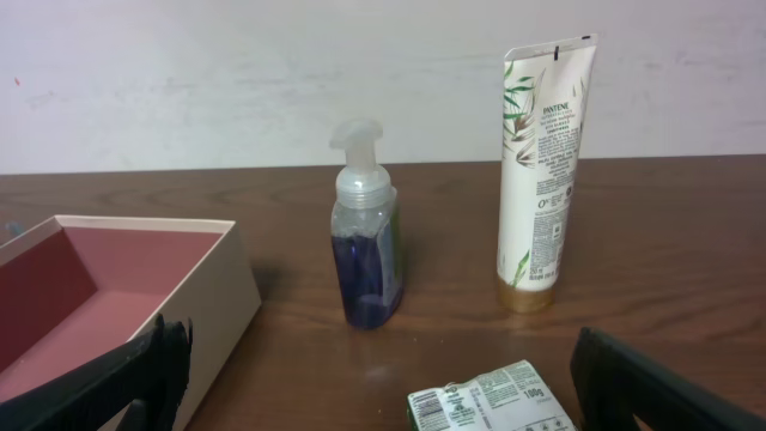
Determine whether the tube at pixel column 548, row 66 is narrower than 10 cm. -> yes
